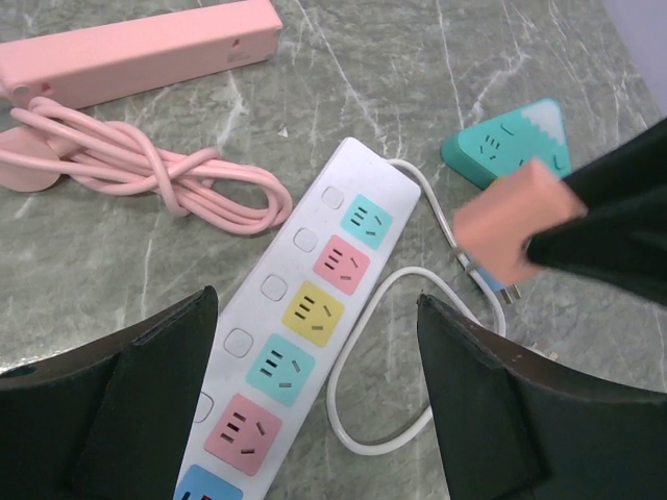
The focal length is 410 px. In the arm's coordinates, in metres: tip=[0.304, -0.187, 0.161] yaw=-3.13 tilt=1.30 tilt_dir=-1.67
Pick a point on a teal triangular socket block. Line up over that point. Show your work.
Teal triangular socket block: at (490, 150)
Going straight down, the gripper lands at: (251, 348)
Gap right in the picture ≈ 0.205 m
Gap up in the picture ≈ 0.197 m
Picture right, in the arm's axes = (cos(yaw), sin(yaw)) = (cos(-3.13), sin(-3.13)) = (-1.000, -0.012)
Picture up, in the arm's axes = (-sin(yaw), cos(yaw)) = (0.012, -1.000)
Move = gap right · picture right + gap up · picture up = 0.205 · (-1.000, -0.012) + 0.197 · (0.012, -1.000) = (-0.203, -0.199) m
New position = tip + move = (0.304, -0.187) + (-0.203, -0.199) = (0.101, -0.386) m
Distance to move = √((-0.203)² + (-0.199)²) = 0.284 m
Lined up to begin with (within 0.02 m)? 0.284 ≥ 0.02, so no
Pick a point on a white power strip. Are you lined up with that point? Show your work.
White power strip: at (286, 325)
Going straight down, the gripper lands at: (251, 348)
Gap right in the picture ≈ 0.021 m
Gap up in the picture ≈ 0.016 m
Picture right, in the arm's axes = (cos(yaw), sin(yaw)) = (cos(-3.13), sin(-3.13)) = (-1.000, -0.012)
Picture up, in the arm's axes = (-sin(yaw), cos(yaw)) = (0.012, -1.000)
Move = gap right · picture right + gap up · picture up = 0.021 · (-1.000, -0.012) + 0.016 · (0.012, -1.000) = (-0.021, -0.016) m
New position = tip + move = (0.304, -0.187) + (-0.021, -0.016) = (0.283, -0.203) m
Distance to move = √((-0.021)² + (-0.016)²) = 0.026 m
Lined up (within 0.02 m)? 0.026 ≥ 0.02, so no
